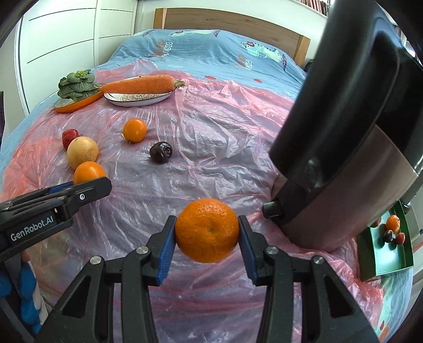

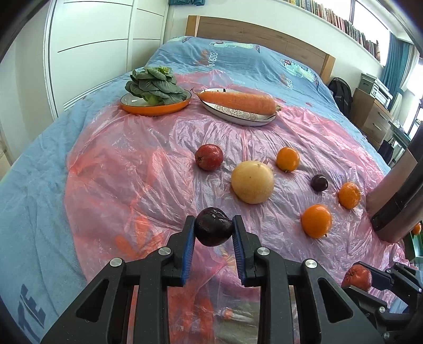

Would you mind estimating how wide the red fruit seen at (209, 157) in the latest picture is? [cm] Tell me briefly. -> Best guess: 3.6 centimeters.
